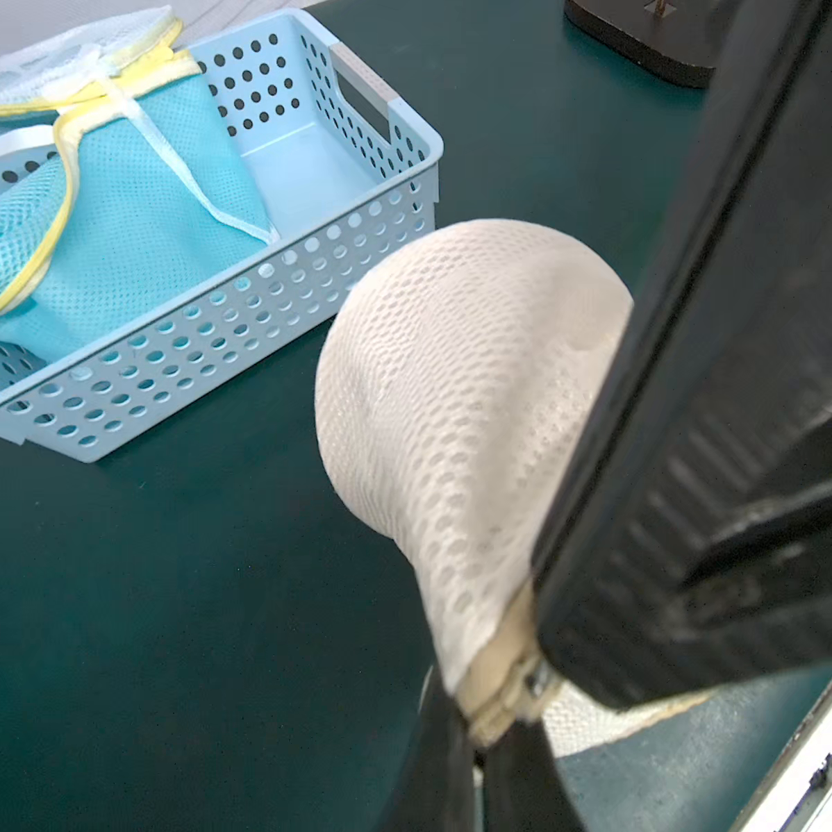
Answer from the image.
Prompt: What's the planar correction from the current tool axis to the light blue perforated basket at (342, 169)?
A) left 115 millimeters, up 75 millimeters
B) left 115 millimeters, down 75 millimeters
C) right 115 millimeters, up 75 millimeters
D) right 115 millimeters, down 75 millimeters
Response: A) left 115 millimeters, up 75 millimeters

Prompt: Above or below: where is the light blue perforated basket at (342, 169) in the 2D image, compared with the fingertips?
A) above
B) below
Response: A) above

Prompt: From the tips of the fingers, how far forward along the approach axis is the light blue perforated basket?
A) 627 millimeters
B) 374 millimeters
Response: B) 374 millimeters

